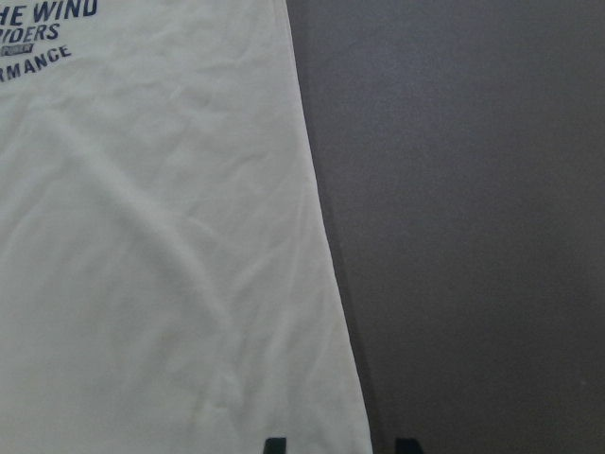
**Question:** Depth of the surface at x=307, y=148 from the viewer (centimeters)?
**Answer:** About 20.9 cm.

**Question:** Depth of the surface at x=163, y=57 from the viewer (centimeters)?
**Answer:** About 23.8 cm.

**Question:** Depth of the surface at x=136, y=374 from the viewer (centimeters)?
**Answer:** About 17.2 cm.

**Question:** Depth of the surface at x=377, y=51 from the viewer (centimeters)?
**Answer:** About 23.0 cm.

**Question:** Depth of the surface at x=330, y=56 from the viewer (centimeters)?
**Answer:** About 23.1 cm.

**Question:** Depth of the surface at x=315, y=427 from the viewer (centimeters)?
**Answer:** About 15.8 cm.

